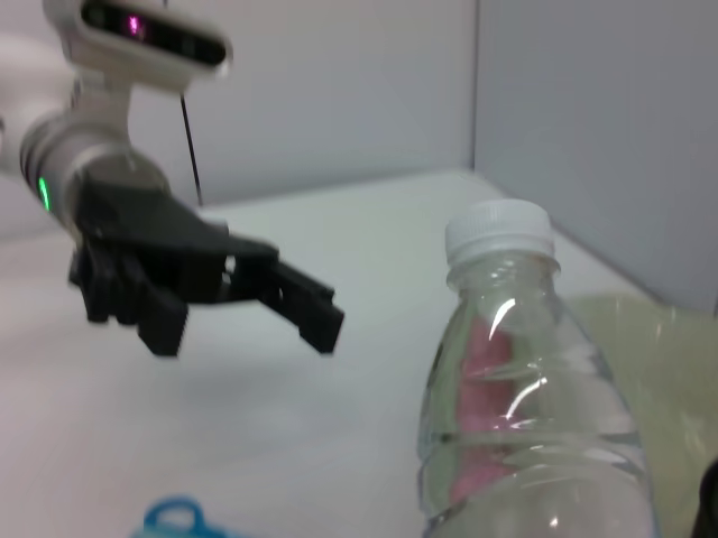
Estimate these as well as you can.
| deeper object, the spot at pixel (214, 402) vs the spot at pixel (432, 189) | the spot at pixel (432, 189) |
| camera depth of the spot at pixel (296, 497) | 418 mm |
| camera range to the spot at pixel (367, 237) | 730 mm |
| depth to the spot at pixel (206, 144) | 802 mm |
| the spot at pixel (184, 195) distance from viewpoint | 828 mm |
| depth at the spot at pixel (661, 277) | 591 mm |
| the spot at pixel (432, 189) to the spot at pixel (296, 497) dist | 497 mm |
